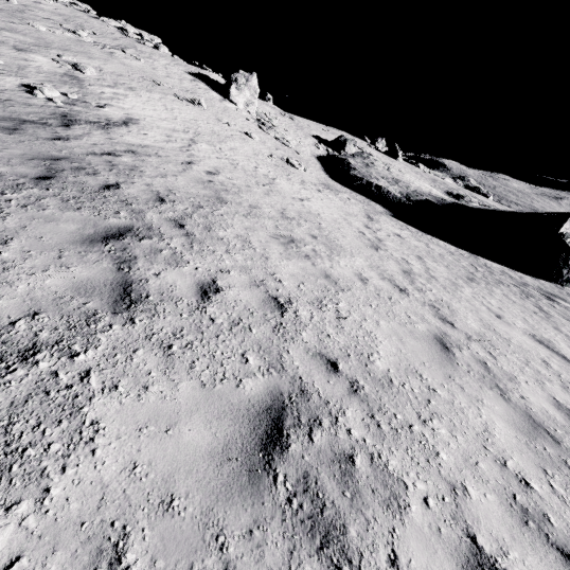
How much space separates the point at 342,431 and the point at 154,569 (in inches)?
78.1

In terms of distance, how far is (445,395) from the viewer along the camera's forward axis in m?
4.60

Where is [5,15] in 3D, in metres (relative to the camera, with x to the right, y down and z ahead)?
(-19.19, -18.46, 23.10)

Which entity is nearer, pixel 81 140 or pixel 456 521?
pixel 456 521

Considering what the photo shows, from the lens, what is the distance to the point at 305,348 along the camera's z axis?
173 inches

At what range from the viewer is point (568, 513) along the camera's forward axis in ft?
11.3

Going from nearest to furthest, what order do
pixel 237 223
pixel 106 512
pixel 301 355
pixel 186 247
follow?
pixel 106 512, pixel 301 355, pixel 186 247, pixel 237 223

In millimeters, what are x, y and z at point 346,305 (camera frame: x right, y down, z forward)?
(1090, 374, 6102)

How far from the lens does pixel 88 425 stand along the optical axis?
8.39 feet

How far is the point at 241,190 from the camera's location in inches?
453

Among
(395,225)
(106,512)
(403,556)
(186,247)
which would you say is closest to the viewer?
(106,512)

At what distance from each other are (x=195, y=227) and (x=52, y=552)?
18.6 ft

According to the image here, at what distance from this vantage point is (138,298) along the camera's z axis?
4.17 meters

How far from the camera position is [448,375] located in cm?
515

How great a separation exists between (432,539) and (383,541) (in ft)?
1.52

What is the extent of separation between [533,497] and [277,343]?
3070 mm

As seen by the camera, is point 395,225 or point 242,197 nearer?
point 242,197

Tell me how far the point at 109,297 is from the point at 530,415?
19.5 ft

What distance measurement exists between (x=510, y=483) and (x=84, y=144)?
12.0 m

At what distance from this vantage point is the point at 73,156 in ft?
27.7

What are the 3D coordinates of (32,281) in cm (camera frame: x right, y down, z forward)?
(-294, -4, 380)

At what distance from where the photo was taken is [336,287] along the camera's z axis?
6713mm

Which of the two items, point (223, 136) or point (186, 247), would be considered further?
point (223, 136)
